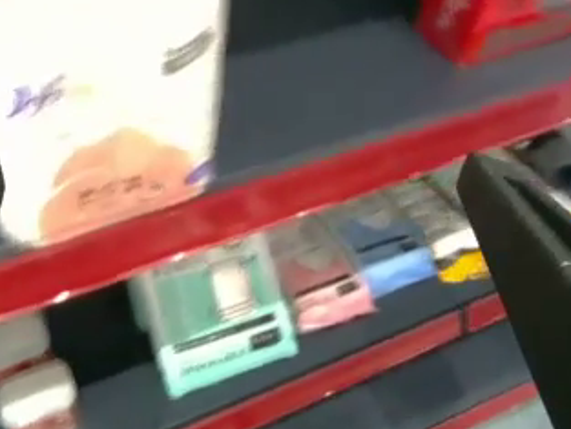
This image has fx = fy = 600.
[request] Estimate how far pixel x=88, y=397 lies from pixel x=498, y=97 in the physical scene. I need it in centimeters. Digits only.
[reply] 56.2
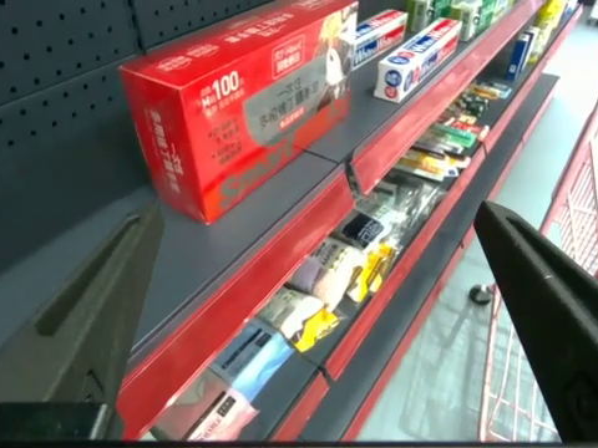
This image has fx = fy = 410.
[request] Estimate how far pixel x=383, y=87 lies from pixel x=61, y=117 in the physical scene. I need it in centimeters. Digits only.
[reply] 39.0
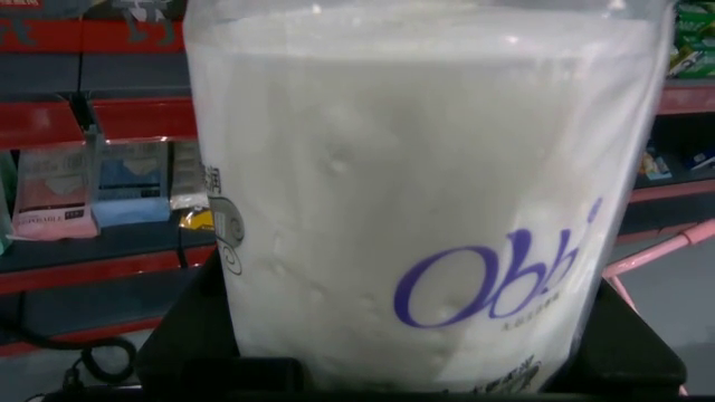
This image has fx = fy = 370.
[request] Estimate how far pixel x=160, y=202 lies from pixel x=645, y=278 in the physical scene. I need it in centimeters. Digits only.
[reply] 174.2
